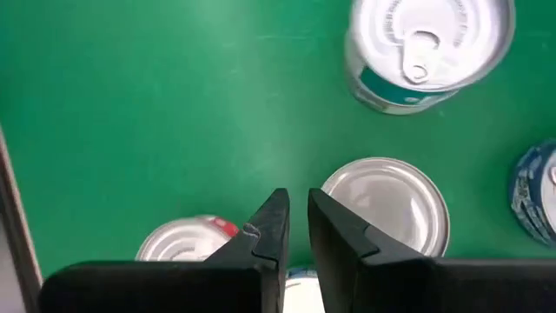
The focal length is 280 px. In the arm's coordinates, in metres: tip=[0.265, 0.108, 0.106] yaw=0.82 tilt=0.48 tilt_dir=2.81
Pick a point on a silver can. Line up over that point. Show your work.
Silver can: at (379, 186)
Spot straight below the gripper: (320, 189)
Error right in the image ≈ 0.044 m
Error up in the image ≈ 0.003 m
Image right, in the arm's axes = (cos(yaw), sin(yaw)) = (cos(0.82), sin(0.82)) = (0.682, 0.731)
Image up, in the arm's axes = (-sin(yaw), cos(yaw)) = (-0.731, 0.682)
Move = error right · image right + error up · image up = 0.044 · (0.682, 0.731) + 0.003 · (-0.731, 0.682) = (0.028, 0.034) m
Goal = tip + move = (0.265, 0.108) + (0.028, 0.034) = (0.293, 0.142) m
Length of the move = √(0.028² + 0.034²) = 0.044 m
Lined up before moving (within 0.02 m)? 0.044 ≥ 0.02, so no
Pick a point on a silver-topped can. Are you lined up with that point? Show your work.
Silver-topped can: at (533, 178)
Spot straight below the gripper: (320, 189)
Error right in the image ≈ 0.136 m
Error up in the image ≈ 0.009 m
Image right, in the arm's axes = (cos(yaw), sin(yaw)) = (cos(0.82), sin(0.82)) = (0.682, 0.731)
Image up, in the arm's axes = (-sin(yaw), cos(yaw)) = (-0.731, 0.682)
Move = error right · image right + error up · image up = 0.136 · (0.682, 0.731) + 0.009 · (-0.731, 0.682) = (0.086, 0.106) m
Goal = tip + move = (0.265, 0.108) + (0.086, 0.106) = (0.351, 0.214) m
Length of the move = √(0.086² + 0.106²) = 0.136 m
Lined up (within 0.02 m)? 0.136 ≥ 0.02, so no
